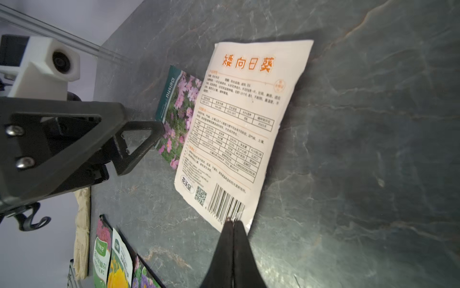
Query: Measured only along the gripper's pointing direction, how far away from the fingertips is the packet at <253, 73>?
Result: 3.6 inches
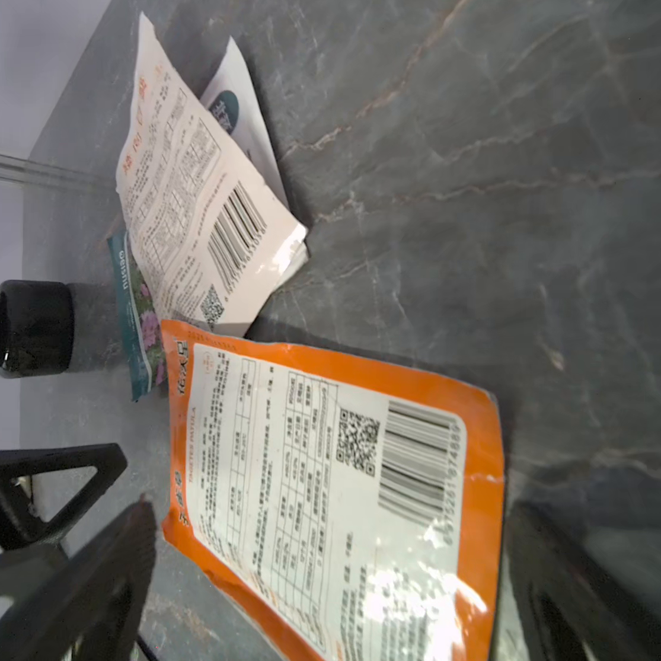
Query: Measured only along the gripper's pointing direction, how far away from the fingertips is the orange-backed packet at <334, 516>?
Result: 1.1 inches
